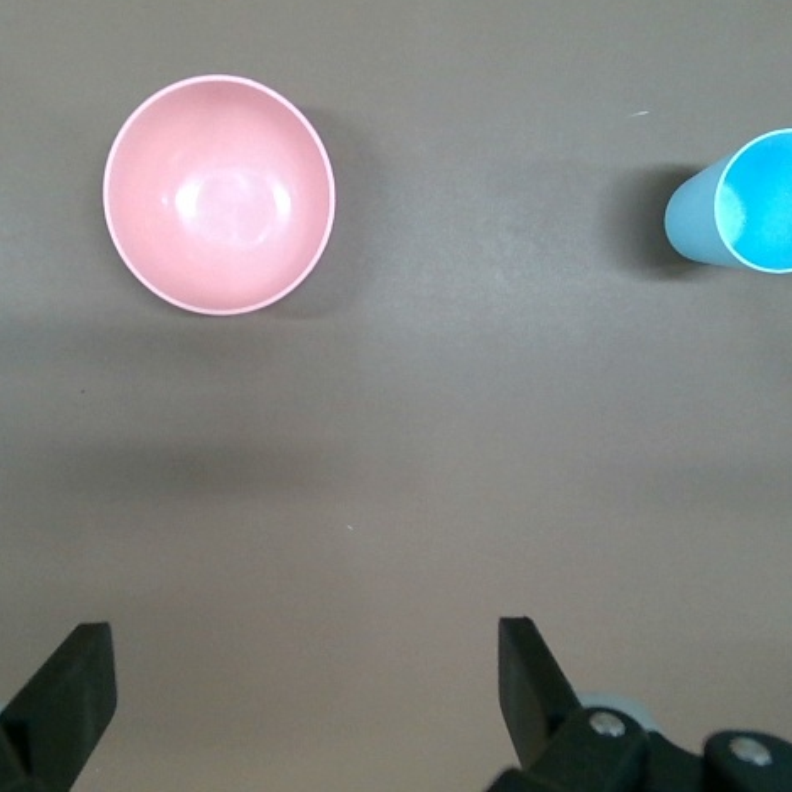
Q: Sideways and up-down adjustment to point the claw at the brighter blue cup seen at <770, 208>? No need to be exact.
A: Right by 28 cm; up by 14 cm
Q: State the distance between the gripper fingertips and the pink bowl seen at <218, 176>. No need to be exact.
A: About 33 cm
Q: Range to the brighter blue cup seen at <770, 208>? No need to be exact.
A: About 40 cm
